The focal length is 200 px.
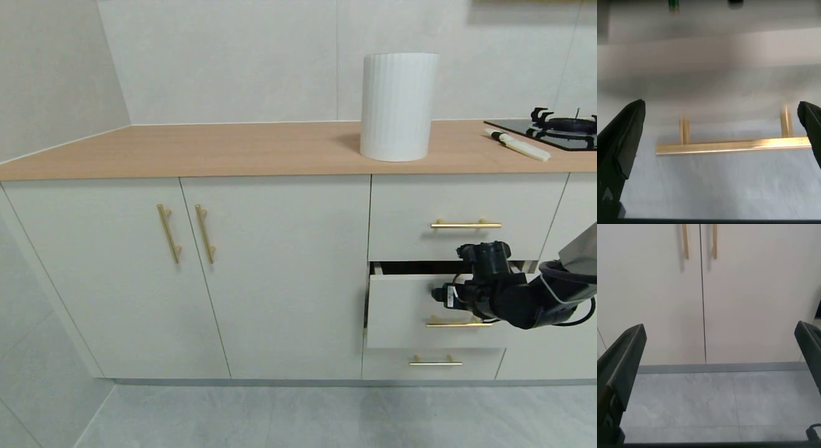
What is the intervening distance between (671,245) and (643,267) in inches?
4.57

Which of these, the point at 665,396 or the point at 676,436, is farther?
the point at 665,396

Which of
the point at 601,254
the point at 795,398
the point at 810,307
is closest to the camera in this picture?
the point at 601,254

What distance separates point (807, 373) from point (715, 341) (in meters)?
0.513

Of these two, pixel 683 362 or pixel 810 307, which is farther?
pixel 683 362

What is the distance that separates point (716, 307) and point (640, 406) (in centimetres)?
55.3

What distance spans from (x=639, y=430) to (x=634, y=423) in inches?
1.58

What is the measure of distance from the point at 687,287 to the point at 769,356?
1.551ft

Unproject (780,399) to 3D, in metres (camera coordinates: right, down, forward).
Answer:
(0.317, 0.279, 0.895)

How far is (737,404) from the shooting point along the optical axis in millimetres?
886

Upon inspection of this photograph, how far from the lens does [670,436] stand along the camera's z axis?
778mm

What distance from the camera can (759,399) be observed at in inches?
35.53

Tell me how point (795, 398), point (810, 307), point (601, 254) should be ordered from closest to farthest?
point (601, 254), point (810, 307), point (795, 398)

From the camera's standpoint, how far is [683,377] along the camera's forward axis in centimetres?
101.7

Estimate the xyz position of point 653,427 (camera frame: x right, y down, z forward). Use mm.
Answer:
(-224, 370, 808)

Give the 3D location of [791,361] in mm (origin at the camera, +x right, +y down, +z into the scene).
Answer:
(373, 114, 923)

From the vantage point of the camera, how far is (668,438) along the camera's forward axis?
774 mm

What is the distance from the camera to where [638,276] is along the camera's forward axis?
0.666 meters

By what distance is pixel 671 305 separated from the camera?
0.735m

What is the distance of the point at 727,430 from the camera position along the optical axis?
0.793 metres

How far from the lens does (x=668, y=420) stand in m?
0.831

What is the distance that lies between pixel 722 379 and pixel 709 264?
1.868ft

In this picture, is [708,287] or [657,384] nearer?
[708,287]
